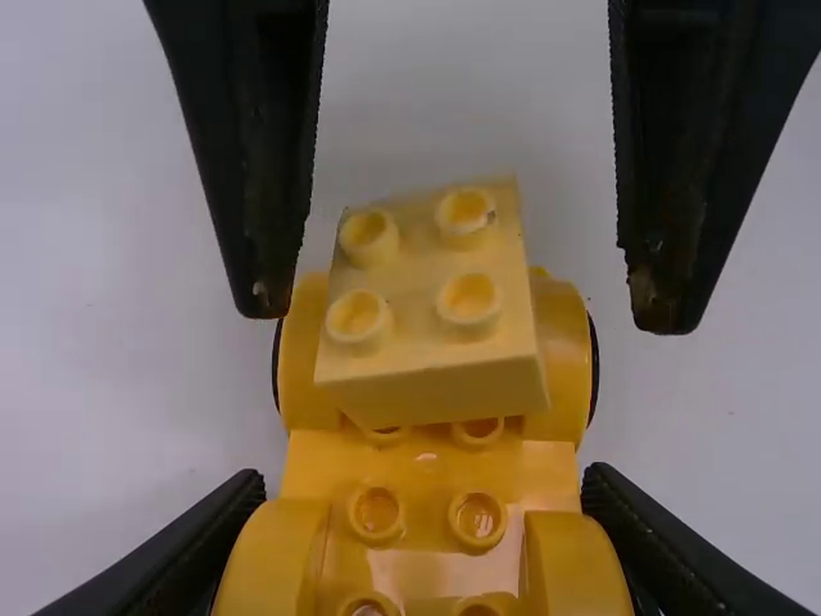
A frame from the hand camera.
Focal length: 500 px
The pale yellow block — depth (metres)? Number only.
0.078
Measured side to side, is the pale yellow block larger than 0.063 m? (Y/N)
N
